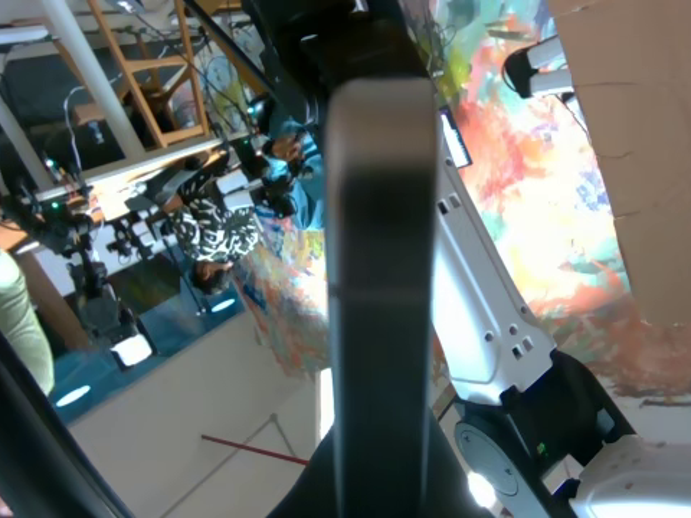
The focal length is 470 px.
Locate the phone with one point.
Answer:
[380, 274]

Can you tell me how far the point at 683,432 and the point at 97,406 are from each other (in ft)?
13.310

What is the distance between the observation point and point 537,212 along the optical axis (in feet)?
7.841

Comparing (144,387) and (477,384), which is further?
(144,387)

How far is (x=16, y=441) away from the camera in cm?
18.4

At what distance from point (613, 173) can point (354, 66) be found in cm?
60.5

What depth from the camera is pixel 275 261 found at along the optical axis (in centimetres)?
422.3

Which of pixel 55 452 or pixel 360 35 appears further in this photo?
pixel 360 35

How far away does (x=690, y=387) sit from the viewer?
2339mm

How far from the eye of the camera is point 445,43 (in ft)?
7.349

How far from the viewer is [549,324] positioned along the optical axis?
8.983ft

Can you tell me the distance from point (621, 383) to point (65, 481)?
3058mm

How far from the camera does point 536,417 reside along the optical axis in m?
0.282

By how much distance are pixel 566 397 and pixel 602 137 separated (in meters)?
0.554

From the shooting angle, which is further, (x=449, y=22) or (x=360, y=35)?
(x=449, y=22)

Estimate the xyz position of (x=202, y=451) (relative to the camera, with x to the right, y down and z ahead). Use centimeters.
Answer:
(-119.8, 162.4, 404.3)

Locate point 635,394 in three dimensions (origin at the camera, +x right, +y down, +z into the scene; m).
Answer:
(1.710, 0.804, 2.586)

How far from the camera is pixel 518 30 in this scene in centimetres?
203.9
